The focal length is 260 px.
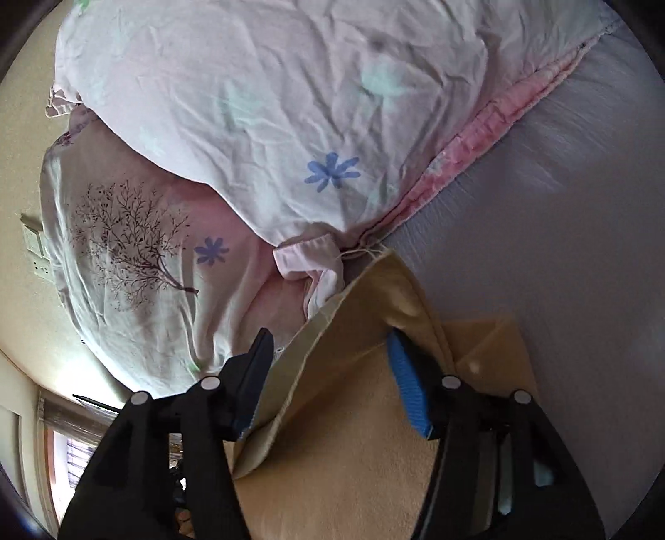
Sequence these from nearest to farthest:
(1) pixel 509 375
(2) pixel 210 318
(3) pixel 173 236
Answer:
(1) pixel 509 375 < (3) pixel 173 236 < (2) pixel 210 318

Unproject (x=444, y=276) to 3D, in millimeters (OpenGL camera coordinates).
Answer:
(61, -3, -129)

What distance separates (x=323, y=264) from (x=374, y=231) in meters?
0.043

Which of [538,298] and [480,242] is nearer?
[538,298]

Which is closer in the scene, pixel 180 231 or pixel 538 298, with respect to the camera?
pixel 538 298

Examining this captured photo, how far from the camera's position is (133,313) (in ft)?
0.616

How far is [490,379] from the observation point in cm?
8.1

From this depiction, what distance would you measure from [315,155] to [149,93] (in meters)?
0.090

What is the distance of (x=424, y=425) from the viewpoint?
2.58 inches

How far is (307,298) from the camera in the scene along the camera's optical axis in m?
0.201

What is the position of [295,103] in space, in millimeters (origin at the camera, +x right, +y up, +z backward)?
(-14, 66, -84)

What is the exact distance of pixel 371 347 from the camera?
11.3 centimetres

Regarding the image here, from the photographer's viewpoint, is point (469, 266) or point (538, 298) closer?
point (538, 298)

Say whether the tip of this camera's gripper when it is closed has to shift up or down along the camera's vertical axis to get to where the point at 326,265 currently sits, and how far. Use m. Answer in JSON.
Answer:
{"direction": "up", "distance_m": 0.041}

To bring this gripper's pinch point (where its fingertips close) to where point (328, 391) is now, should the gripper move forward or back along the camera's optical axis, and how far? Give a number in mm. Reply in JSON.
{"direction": "back", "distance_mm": 20}

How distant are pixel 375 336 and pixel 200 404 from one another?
78 mm

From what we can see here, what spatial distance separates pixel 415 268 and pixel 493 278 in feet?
0.170

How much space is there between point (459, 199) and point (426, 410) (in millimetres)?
117

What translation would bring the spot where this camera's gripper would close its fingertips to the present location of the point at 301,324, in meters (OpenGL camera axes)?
(-0.026, -0.007, -0.079)

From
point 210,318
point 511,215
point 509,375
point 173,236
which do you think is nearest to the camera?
point 509,375

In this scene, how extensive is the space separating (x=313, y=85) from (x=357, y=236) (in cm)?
10.7

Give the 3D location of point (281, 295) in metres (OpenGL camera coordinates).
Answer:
(-0.041, -0.020, -0.210)

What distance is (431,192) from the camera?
14.7 centimetres

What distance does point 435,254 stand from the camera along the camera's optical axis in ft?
0.453

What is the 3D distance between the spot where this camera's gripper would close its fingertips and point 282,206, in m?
0.078

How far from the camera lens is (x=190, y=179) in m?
0.127

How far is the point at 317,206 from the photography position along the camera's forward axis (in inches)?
5.37
